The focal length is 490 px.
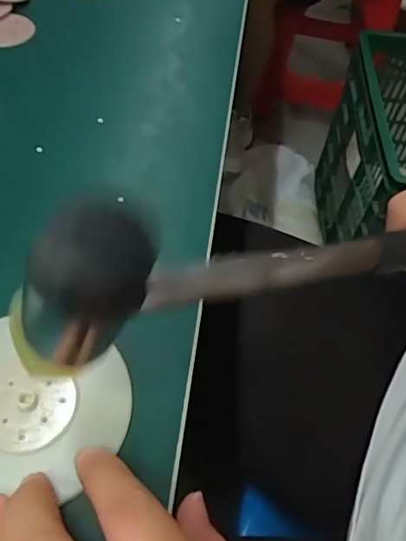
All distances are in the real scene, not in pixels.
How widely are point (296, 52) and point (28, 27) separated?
4.510 ft

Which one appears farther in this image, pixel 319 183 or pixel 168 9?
pixel 319 183

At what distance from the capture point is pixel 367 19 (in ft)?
3.94

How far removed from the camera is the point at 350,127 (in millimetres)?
1021

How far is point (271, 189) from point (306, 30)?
0.67m

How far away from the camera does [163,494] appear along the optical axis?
0.652 ft

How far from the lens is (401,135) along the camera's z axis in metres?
1.21

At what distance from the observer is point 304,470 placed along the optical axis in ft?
1.36

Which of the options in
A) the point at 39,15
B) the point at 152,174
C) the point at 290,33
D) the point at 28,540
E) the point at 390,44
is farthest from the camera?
the point at 290,33

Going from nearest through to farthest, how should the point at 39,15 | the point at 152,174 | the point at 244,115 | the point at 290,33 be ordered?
the point at 152,174 → the point at 39,15 → the point at 244,115 → the point at 290,33

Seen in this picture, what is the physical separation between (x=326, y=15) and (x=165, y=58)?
1270 millimetres

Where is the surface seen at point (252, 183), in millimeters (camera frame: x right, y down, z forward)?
(116, -205, 1131)

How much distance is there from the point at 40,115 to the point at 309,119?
120.2 centimetres

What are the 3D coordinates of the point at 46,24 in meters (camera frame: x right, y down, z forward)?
(-0.122, -0.191, 0.372)

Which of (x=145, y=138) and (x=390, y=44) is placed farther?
(x=390, y=44)

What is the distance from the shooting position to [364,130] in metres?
0.98

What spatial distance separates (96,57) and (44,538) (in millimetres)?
316

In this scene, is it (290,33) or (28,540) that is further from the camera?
(290,33)

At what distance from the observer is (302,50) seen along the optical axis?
155.9 cm

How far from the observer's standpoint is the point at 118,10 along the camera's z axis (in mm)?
388

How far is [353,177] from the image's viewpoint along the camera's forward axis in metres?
1.00

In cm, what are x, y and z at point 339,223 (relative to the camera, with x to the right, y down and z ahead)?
(29.9, -10.4, 107.1)

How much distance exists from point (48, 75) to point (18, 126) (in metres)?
0.05
